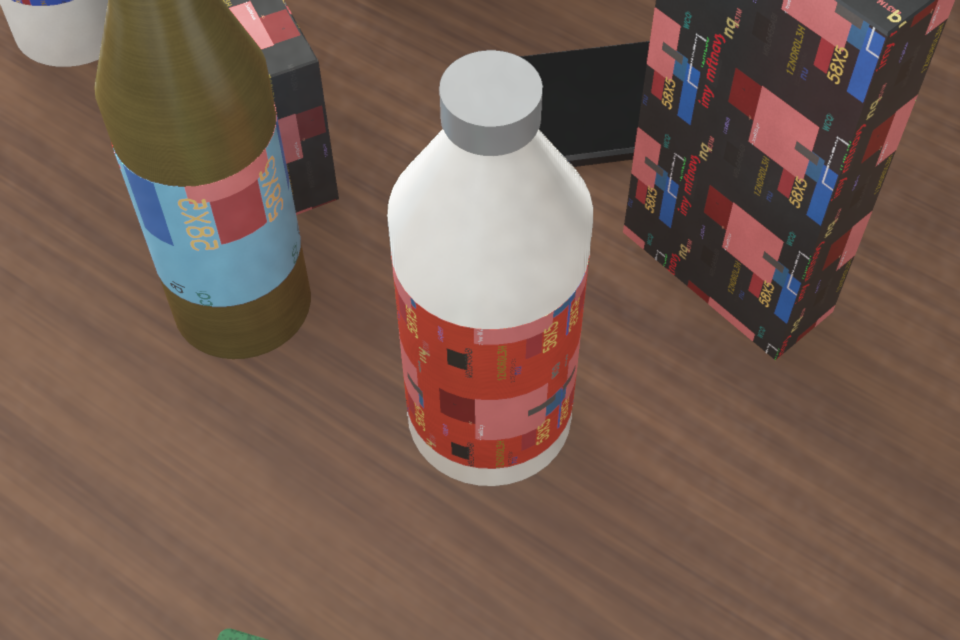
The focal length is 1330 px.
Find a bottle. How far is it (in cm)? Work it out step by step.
Pixel: (490, 278)
Opposite edges: (393, 268), (587, 268)
Apparent span = 587 − 393 = 194 px
Real span ≈ 6.4 cm
Depth = focal length × real span / apparent span = 1330 × 6.4 / 194 = 43.9 cm
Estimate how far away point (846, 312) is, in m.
0.574
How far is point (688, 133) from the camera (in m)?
0.514
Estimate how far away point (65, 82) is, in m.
0.650
